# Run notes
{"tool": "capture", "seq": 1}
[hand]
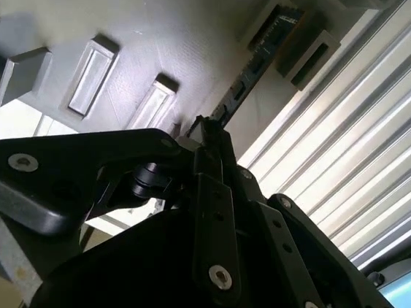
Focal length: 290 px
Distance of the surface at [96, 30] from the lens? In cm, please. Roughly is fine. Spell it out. Eighteen centimetres
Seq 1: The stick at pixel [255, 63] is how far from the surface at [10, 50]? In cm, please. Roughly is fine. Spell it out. Sixteen centimetres
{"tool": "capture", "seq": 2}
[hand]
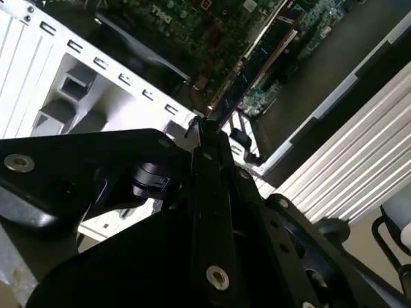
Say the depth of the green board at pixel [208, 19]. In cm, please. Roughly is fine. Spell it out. Thirty-five centimetres
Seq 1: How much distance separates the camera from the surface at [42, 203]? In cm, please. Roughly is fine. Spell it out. Six centimetres
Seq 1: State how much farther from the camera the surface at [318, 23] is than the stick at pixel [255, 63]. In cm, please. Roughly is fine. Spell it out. Three centimetres
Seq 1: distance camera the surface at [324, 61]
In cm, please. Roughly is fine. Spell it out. Eighteen centimetres
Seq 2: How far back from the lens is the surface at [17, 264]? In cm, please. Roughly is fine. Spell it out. Six centimetres
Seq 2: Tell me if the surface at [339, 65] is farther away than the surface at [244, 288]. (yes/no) Yes
